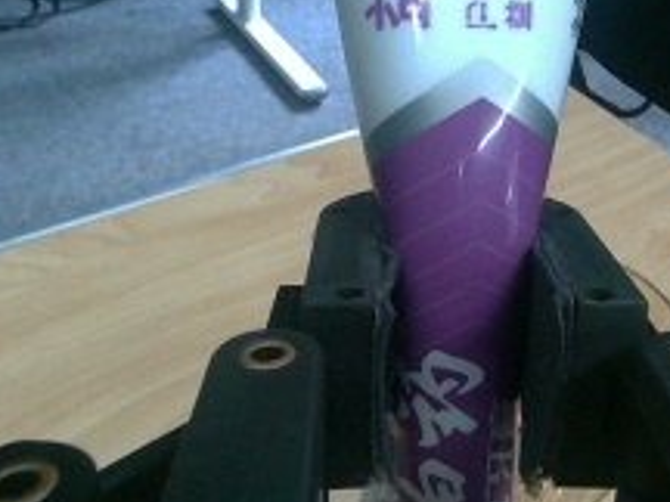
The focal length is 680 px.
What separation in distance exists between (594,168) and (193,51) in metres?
1.38

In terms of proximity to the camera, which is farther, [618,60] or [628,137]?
[618,60]

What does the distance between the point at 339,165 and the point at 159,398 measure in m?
0.19

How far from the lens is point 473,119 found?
0.269 ft

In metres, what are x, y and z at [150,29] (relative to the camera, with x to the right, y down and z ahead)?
(-0.461, -0.559, 1.708)

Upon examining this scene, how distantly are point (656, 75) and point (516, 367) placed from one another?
60.35 inches

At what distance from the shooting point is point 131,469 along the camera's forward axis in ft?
0.23

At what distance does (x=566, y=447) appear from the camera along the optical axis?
0.263ft

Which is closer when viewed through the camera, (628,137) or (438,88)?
(438,88)

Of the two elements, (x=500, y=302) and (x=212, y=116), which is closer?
(x=500, y=302)

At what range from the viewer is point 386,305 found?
0.264ft

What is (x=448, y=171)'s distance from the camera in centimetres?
8.4

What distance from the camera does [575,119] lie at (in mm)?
492

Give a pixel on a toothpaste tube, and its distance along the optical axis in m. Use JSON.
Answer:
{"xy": [463, 91], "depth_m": 0.081}

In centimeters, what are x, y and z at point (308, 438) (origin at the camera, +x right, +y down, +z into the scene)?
(-0.2, 1.7, 6.1)

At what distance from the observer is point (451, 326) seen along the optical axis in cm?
8.9

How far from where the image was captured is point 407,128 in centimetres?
8.4

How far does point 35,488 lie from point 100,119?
148.6 centimetres
